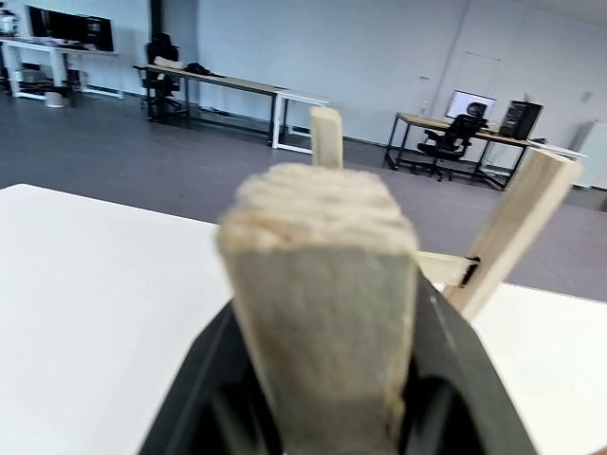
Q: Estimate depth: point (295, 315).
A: roughly 2.1 in
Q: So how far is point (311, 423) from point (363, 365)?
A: roughly 0.7 in
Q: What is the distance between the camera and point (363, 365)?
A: roughly 2.2 in
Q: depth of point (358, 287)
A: roughly 2.0 in
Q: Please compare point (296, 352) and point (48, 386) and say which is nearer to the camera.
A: point (296, 352)
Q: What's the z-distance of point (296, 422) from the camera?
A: roughly 2.4 in
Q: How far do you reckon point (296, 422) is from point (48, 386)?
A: roughly 11.6 in
